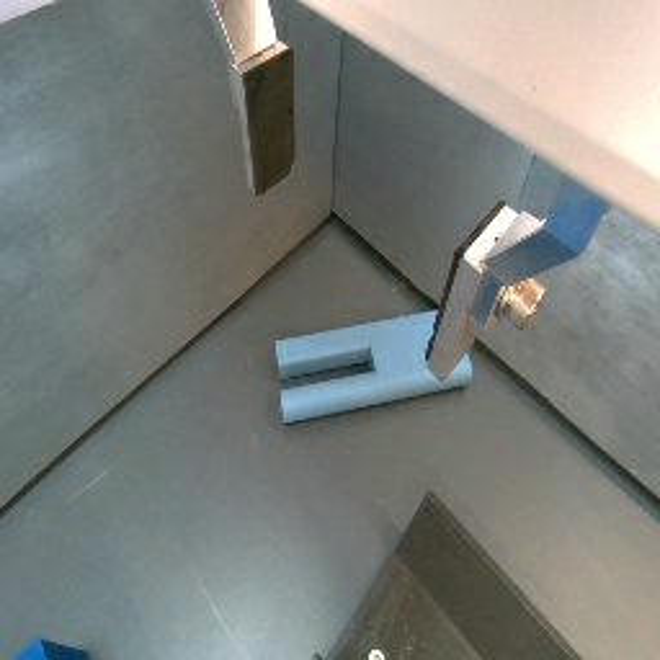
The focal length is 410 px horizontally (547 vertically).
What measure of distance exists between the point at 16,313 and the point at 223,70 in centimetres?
21.7

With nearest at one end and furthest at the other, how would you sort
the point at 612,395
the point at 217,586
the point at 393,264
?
the point at 217,586 → the point at 612,395 → the point at 393,264

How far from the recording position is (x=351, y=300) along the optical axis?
0.37 meters

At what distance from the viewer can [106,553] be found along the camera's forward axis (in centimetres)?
27.5

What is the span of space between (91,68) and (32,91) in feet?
0.14

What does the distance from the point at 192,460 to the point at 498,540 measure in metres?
0.22

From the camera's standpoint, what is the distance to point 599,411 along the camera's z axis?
0.29 meters

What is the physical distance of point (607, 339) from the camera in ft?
0.96

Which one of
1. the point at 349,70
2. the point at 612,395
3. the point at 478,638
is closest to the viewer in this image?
the point at 478,638

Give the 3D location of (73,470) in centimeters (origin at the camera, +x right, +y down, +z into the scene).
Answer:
(-18.7, 7.8, 30.1)

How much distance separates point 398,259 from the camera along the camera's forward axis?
1.236 ft

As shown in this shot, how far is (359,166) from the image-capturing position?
1.310 feet

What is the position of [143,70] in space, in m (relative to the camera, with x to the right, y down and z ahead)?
(-0.142, -0.156, 0.317)

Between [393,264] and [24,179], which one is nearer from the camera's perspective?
[24,179]

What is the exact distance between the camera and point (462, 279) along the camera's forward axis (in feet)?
0.38

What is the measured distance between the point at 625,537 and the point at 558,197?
0.912ft

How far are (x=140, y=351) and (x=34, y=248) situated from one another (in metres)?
0.09

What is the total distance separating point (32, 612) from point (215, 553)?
118mm

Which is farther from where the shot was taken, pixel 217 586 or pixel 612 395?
pixel 612 395

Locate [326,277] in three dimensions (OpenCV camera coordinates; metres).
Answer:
(0.003, -0.040, 0.386)

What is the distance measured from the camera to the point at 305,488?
0.29 m

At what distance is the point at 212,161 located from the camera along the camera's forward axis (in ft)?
1.14

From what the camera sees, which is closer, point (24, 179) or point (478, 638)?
point (478, 638)
